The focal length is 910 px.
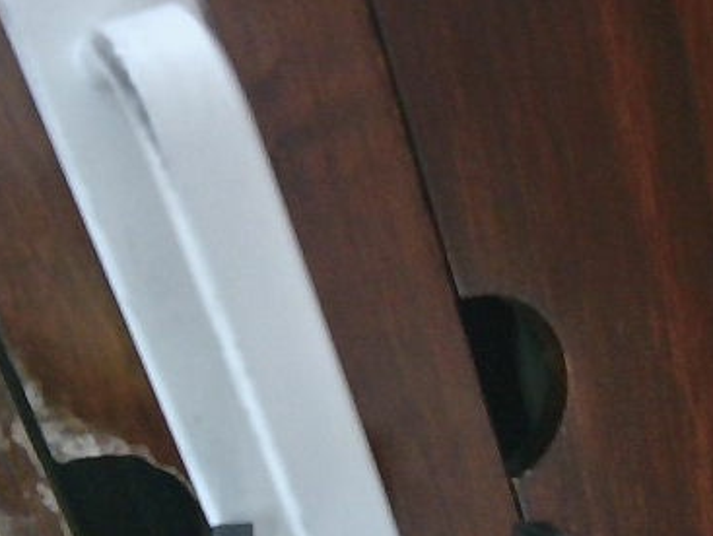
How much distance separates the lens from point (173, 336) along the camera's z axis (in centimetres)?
14.6

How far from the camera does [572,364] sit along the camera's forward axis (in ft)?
0.609

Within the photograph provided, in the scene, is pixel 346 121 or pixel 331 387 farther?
pixel 346 121

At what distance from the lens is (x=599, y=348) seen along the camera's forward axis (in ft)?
0.616

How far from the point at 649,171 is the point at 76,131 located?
0.113 meters

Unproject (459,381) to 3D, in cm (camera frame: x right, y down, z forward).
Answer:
(2.0, 2.2, 17.6)

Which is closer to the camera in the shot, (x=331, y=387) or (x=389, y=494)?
(x=331, y=387)

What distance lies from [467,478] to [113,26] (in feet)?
0.351

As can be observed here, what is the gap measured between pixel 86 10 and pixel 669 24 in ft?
0.375

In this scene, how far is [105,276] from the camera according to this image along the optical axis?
0.482 ft

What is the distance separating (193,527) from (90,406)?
3.0cm

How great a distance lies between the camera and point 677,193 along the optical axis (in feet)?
0.628

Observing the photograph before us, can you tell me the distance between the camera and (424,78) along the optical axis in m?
0.170

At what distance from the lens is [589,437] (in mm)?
188

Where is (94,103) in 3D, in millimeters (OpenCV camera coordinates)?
(-40, -25, 139)

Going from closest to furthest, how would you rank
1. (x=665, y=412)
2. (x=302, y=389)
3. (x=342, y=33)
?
(x=302, y=389)
(x=342, y=33)
(x=665, y=412)

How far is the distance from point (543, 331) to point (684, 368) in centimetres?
3.6

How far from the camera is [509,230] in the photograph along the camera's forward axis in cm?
17.8

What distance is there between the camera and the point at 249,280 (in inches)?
4.79

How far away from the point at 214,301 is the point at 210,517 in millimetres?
50

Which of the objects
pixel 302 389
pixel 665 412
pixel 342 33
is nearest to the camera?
pixel 302 389

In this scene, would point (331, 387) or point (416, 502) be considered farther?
point (416, 502)

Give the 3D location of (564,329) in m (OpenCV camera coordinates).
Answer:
(0.042, 0.012, 0.184)
